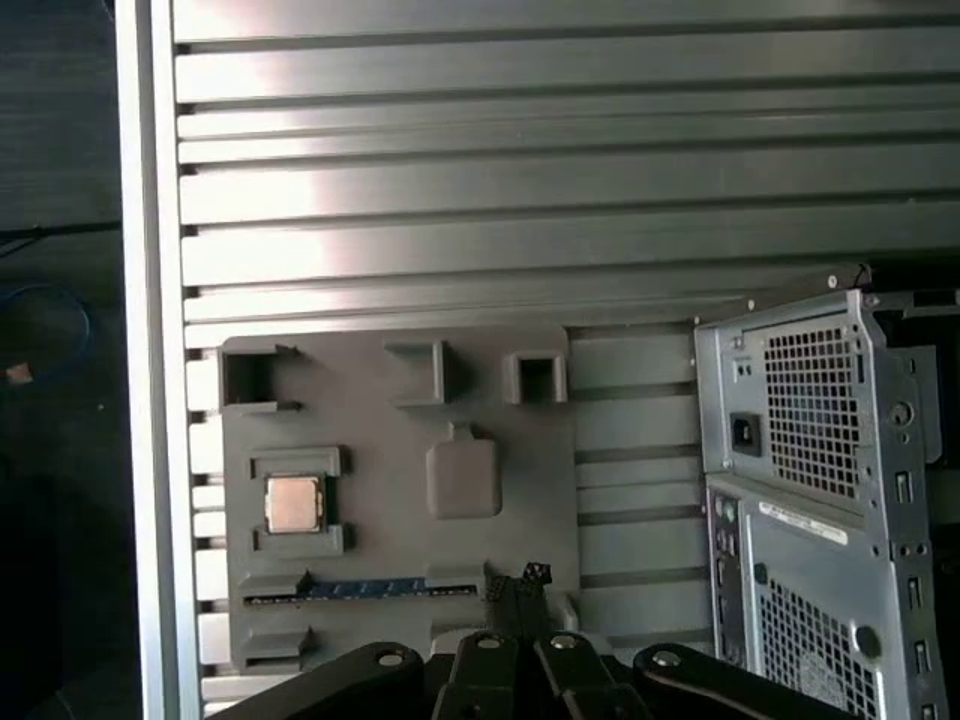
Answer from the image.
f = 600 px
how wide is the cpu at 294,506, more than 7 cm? No.
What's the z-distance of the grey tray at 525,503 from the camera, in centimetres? 37.4 cm.
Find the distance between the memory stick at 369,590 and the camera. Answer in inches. 14.1 in.
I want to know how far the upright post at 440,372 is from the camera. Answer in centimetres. 33.6 cm.
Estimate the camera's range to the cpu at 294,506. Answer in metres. 0.357 m.
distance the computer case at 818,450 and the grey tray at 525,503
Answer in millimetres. 170 mm.
